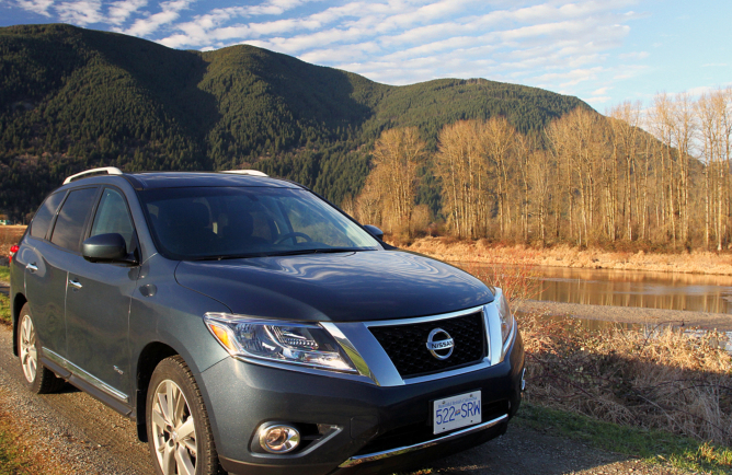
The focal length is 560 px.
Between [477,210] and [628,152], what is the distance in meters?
16.9

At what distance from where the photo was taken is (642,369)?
9.31 meters

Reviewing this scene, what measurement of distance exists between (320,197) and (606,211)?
6045cm

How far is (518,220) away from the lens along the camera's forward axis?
65.4 m

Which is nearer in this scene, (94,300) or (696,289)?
(94,300)

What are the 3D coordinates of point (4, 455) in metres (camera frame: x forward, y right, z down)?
(3.62, -2.43, 1.47)

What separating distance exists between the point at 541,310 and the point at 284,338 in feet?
61.3

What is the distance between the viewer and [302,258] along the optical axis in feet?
11.4

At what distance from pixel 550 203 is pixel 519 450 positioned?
6119cm

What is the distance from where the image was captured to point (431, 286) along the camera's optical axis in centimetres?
306

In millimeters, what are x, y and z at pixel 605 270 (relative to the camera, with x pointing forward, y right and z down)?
(42817, 17827, 2522)

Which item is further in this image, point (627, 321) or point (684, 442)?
point (627, 321)

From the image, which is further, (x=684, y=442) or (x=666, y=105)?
(x=666, y=105)

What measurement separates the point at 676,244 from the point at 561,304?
31813 mm

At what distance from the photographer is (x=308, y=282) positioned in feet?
9.42

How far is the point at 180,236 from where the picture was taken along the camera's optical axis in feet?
11.5

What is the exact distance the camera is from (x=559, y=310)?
22.7 m

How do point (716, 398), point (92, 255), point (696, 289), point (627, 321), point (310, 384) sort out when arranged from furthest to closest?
point (696, 289) → point (627, 321) → point (716, 398) → point (92, 255) → point (310, 384)

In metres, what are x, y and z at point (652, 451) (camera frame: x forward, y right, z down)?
(4.07, 2.04, 1.53)

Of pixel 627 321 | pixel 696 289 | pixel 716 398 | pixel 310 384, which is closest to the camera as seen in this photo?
pixel 310 384

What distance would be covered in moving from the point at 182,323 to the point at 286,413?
74cm

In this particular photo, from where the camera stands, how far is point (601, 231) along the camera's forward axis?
56463 millimetres

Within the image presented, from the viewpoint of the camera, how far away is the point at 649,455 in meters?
3.93
